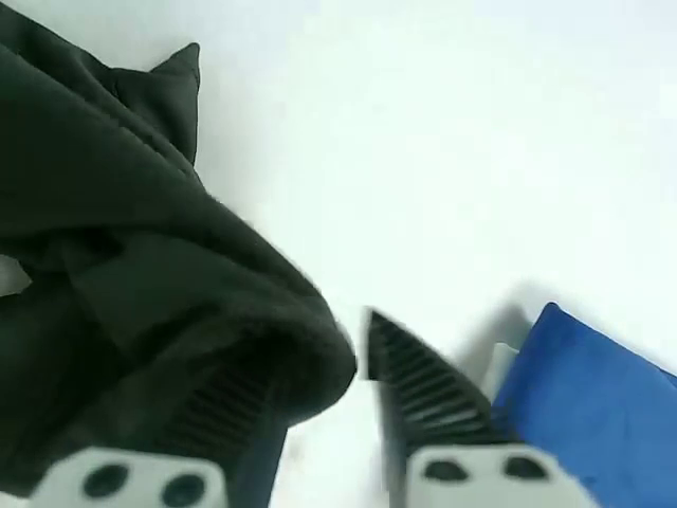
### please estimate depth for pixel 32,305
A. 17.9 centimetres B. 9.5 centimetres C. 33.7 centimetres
A

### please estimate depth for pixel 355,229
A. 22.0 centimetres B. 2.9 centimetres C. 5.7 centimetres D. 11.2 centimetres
A

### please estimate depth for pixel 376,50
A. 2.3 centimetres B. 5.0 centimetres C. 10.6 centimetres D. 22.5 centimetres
D

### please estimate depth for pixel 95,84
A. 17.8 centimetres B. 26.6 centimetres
A

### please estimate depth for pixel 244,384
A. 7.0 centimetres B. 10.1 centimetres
B

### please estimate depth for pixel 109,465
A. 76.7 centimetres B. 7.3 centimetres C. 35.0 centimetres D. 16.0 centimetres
B

